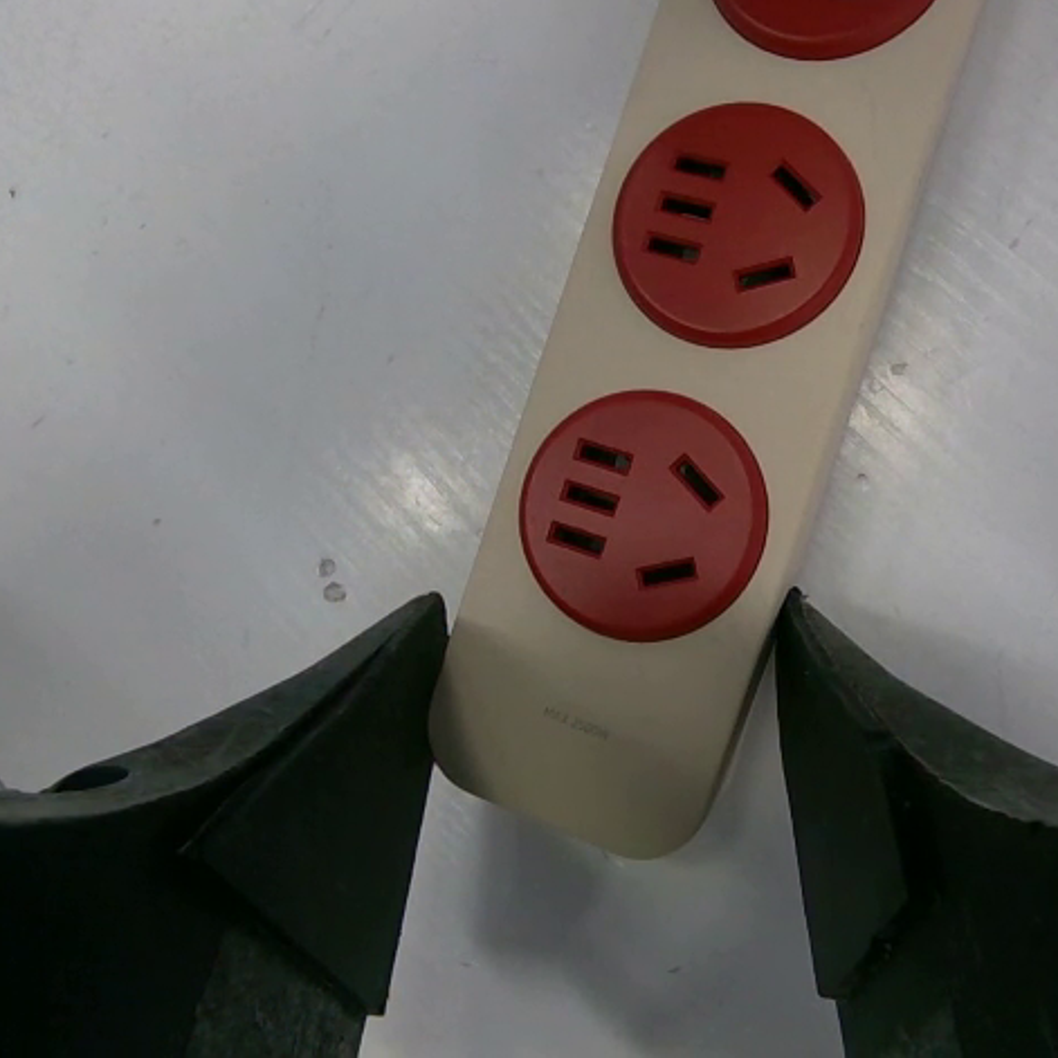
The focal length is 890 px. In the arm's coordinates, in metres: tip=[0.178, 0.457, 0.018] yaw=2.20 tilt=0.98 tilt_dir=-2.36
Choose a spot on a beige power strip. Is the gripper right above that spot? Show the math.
Beige power strip: at (585, 731)
Spot straight below the gripper: (609, 624)
Offset right in the picture: about 0.002 m
Offset up in the picture: about -0.015 m
Picture right, in the arm's axes = (cos(yaw), sin(yaw)) = (cos(2.20), sin(2.20)) = (-0.589, 0.808)
Picture up, in the arm's axes = (-sin(yaw), cos(yaw)) = (-0.808, -0.589)
Move = offset right * picture right + offset up * picture up = 0.002 * (-0.589, 0.808) + (-0.015) * (-0.808, -0.589) = (0.011, 0.010) m
Goal = tip + move = (0.178, 0.457) + (0.011, 0.010) = (0.189, 0.467) m
Length of the move = sqrt(0.011^2 + 0.010^2) = 0.015 m
Lined up (within 0.02 m)? 0.015 < 0.02, so yes
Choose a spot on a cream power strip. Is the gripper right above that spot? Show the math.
Cream power strip: at (724, 299)
Spot straight below the gripper: (609, 624)
Offset right in the picture: about 0.024 m
Offset up in the picture: about 0.046 m
Picture right, in the arm's axes = (cos(yaw), sin(yaw)) = (cos(2.20), sin(2.20)) = (-0.589, 0.808)
Picture up, in the arm's axes = (-sin(yaw), cos(yaw)) = (-0.808, -0.589)
Move = offset right * picture right + offset up * picture up = 0.024 * (-0.589, 0.808) + 0.046 * (-0.808, -0.589) = (-0.051, -0.008) m
Goal = tip + move = (0.178, 0.457) + (-0.051, -0.008) = (0.127, 0.449) m
Length of the move = sqrt((-0.051)^2 + (-0.008)^2) = 0.052 m
Lined up (within 0.02 m)? 0.052 >= 0.02, so no
